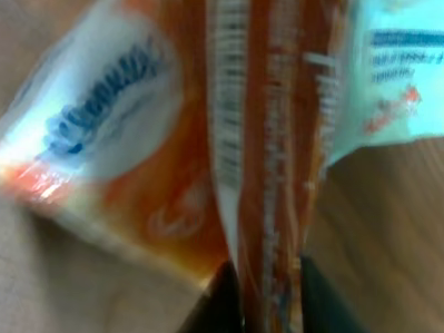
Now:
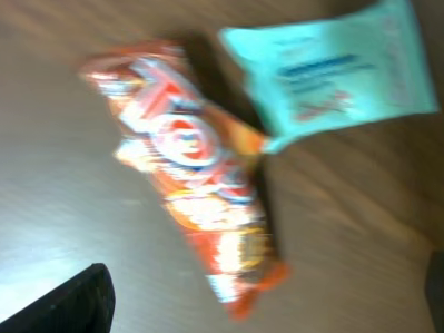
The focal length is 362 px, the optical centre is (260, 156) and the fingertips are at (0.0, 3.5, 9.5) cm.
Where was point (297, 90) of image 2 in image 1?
[376, 75]
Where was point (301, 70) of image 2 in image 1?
[389, 39]
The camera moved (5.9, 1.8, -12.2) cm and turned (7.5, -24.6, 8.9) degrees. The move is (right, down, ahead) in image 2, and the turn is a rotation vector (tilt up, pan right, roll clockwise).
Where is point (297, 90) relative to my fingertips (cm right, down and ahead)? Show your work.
In image 1: (376, 75)
Lens distortion: small
With the camera's turn undone = (376, 75) rotated by (-7.5, 24.6, -8.9) degrees = (567, 74)
Shift in x = 567 - 297 = 270 px
Pixels from centre = 567 - 260 = 307 px
Depth = (focal length · move right - pixels from centre · move ahead) / shift = (362 · 5.9 - 307 · (-12.2)) / 270 = (2135.8 - (-3745.4)) / 270 = 5881.2 / 270 = 21.8 cm
Right of the camera = (x - centre x) · depth / focal length = (297 - 260) · 21.8 / 362 = 2.2 cm
Down from the camera = (y - centre y) · depth / focal length = (90 - 156) · 21.8 / 362 = -4.0 cm
From the fingertips = (right, down, depth) - fingertips = (2.2, -4.0, 21.8) - (0.0, 3.5, 9.5) = (2.2, -7.5, 12.3) cm
Is that point where the fingertips would close? no
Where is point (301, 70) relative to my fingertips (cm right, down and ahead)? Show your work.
In image 1: (389, 39)
Lens distortion: small
With the camera's turn undone = (389, 39) rotated by (-7.5, 24.6, -8.9) degrees = (575, 28)
Shift in x = 575 - 301 = 274 px
Pixels from centre = 575 - 260 = 315 px
Depth = (focal length · move right - pixels from centre · move ahead) / shift = (362 · 5.9 - 315 · (-12.2)) / 274 = (2135.8 - (-3843)) / 274 = 5978.8 / 274 = 21.8 cm
Right of the camera = (x - centre x) · depth / focal length = (301 - 260) · 21.8 / 362 = 2.5 cm
Down from the camera = (y - centre y) · depth / focal length = (70 - 156) · 21.8 / 362 = -5.2 cm
From the fingertips = (right, down, depth) - fingertips = (2.5, -5.2, 21.8) - (0.0, 3.5, 9.5) = (2.5, -8.7, 12.3) cm
Is that point where the fingertips would close? no
